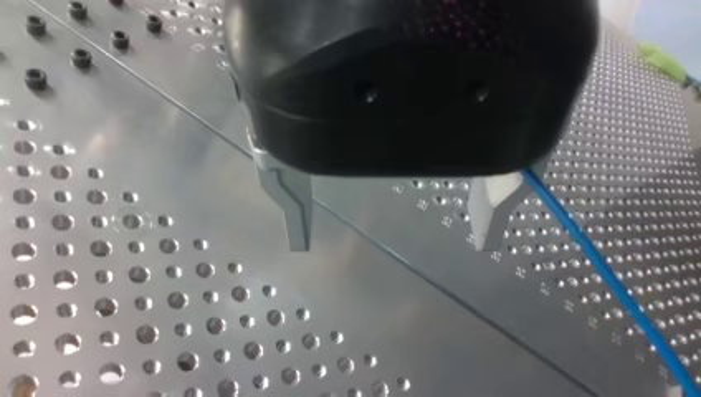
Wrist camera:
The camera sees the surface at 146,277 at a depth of 22 cm.
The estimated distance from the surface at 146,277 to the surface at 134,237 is 2 cm.
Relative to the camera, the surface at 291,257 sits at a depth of 26 cm.
